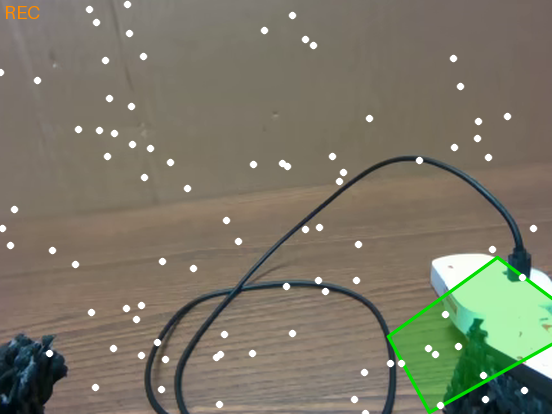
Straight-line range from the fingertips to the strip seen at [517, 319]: twenty-six centimetres.
